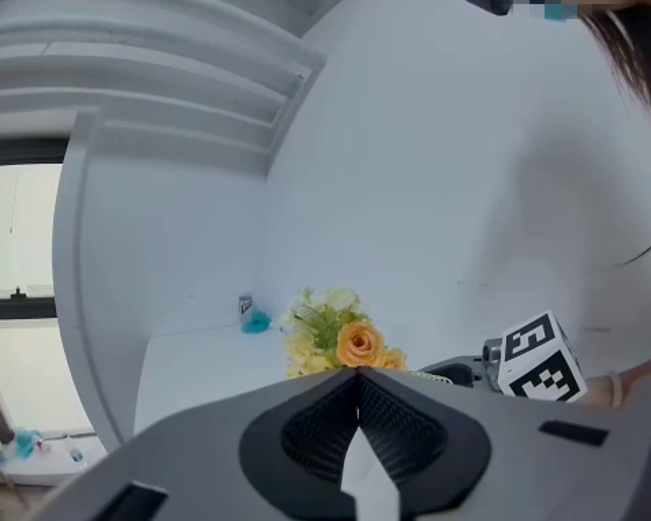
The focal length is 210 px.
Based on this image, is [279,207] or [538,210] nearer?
[538,210]

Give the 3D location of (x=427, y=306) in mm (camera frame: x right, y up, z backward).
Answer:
(231, -105, -427)

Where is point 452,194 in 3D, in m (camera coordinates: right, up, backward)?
(0.264, 0.142, -0.374)

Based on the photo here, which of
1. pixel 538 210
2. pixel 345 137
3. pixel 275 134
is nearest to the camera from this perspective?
pixel 538 210

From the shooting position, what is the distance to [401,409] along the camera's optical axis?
0.065 meters

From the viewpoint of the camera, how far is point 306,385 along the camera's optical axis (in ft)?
0.279

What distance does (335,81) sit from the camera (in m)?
0.650

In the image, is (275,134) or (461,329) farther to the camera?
(275,134)

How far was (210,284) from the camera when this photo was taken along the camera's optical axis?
3.092 ft

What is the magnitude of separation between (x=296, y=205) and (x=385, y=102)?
0.506 metres

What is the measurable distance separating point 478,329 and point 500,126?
41.7 centimetres

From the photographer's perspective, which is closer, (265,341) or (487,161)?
(487,161)

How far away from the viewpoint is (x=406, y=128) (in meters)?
0.447

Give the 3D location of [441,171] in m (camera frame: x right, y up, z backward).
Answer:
(0.251, 0.199, -0.389)

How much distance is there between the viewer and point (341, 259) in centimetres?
64.3

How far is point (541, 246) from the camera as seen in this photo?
0.809 feet

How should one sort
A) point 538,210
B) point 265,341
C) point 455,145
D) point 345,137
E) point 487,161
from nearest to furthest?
point 538,210 < point 487,161 < point 455,145 < point 345,137 < point 265,341

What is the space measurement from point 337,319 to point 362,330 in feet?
0.154

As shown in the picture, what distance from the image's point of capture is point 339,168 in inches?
25.32

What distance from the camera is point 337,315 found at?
8.14 inches

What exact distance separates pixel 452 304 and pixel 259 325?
857mm

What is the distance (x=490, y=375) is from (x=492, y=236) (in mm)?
278

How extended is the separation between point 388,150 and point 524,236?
38.6 centimetres
